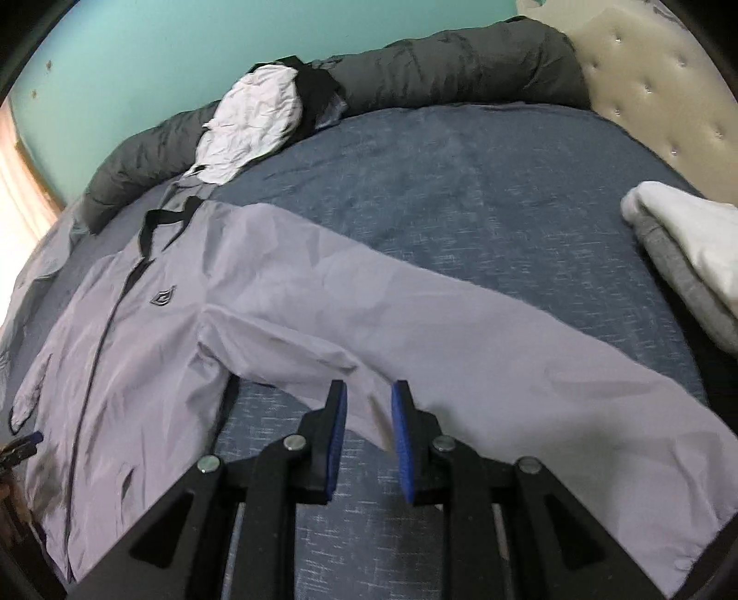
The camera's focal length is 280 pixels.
the surface at (181, 389) depth (from camera): 0.180 m.
the surface at (576, 290) depth (from camera): 0.177 m.
the surface at (382, 132) depth (from camera): 0.450 m.
the surface at (290, 192) depth (from camera): 0.365 m.
the surface at (304, 273) depth (from camera): 0.222 m.
the surface at (502, 482) depth (from camera): 0.062 m.
the surface at (298, 158) camera depth: 0.452 m.
the surface at (382, 132) distance from the surface at (304, 273): 0.392 m.
